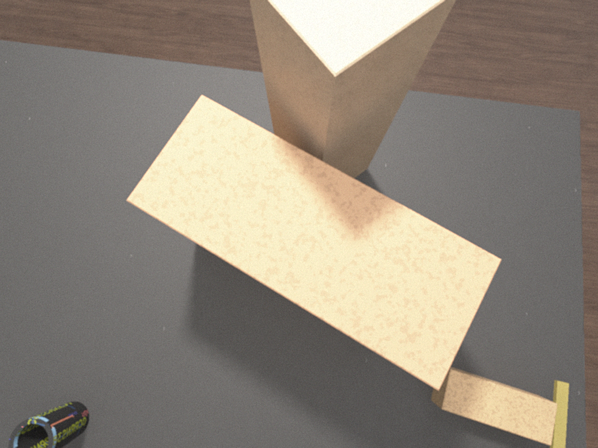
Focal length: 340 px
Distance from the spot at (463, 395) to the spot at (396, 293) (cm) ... 16.0 cm
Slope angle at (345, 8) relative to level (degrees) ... 0 deg
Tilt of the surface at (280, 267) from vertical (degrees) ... 90 deg
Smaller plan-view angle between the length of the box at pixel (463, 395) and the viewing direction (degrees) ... 69 deg
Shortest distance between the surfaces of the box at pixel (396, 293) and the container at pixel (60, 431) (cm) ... 17.8 cm
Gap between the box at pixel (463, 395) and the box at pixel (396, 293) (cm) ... 5.1 cm
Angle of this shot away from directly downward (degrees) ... 11 deg
